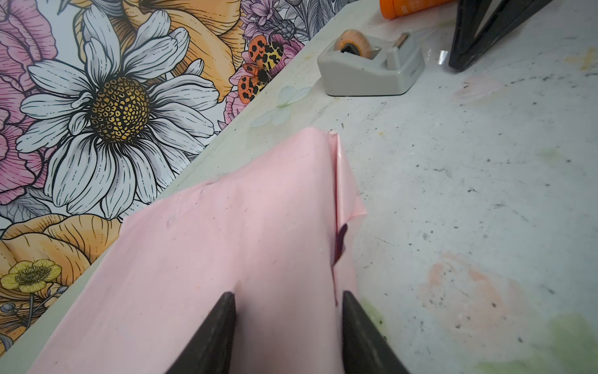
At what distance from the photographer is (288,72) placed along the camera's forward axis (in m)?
0.451

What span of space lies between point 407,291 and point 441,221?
5.1cm

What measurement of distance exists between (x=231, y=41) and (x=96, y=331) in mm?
468

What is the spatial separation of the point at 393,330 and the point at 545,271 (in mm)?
81

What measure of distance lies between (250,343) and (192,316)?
40 millimetres

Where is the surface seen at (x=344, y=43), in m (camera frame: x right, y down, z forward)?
(0.054, -0.162, 0.268)

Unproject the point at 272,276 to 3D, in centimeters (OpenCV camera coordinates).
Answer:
(-1.1, 3.4, 9.3)

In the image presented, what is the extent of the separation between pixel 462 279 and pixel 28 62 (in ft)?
1.731

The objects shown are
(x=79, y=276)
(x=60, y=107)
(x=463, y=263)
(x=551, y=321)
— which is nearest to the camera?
(x=551, y=321)

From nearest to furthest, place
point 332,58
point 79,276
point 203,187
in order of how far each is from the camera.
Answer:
point 203,187 < point 332,58 < point 79,276

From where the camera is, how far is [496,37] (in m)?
0.199

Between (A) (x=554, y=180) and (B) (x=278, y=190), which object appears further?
(A) (x=554, y=180)

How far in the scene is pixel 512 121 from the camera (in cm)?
17.5

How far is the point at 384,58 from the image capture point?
0.253 metres

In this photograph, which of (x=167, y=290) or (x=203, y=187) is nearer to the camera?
(x=167, y=290)

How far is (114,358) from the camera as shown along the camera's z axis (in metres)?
0.112

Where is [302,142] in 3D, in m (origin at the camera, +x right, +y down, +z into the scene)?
(0.001, -0.025, 0.132)

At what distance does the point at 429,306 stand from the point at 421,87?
202 mm

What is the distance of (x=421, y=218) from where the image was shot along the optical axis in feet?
0.541

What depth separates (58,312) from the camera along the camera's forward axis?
32.1cm

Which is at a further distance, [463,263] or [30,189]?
[30,189]

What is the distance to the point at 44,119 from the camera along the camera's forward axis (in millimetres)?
307

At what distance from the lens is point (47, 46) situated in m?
0.289
